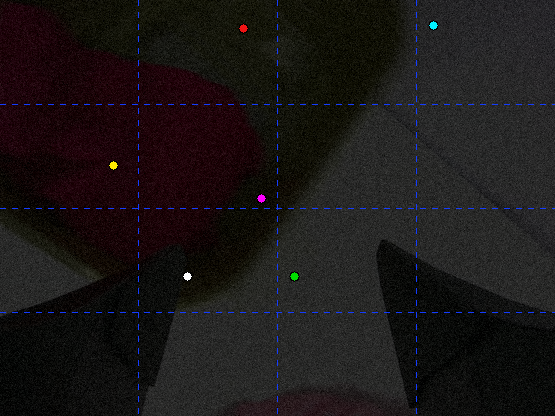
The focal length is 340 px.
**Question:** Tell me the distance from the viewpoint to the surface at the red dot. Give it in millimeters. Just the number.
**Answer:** 432

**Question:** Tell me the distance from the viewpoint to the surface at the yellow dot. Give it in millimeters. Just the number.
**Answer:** 313

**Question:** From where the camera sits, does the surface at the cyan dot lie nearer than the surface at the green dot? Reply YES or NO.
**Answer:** YES

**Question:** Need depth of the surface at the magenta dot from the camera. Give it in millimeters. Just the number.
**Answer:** 380

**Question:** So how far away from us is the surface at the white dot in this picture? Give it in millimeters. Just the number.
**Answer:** 326

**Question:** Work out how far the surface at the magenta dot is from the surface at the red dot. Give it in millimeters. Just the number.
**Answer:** 227

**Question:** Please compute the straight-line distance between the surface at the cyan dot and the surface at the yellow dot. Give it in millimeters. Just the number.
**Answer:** 363

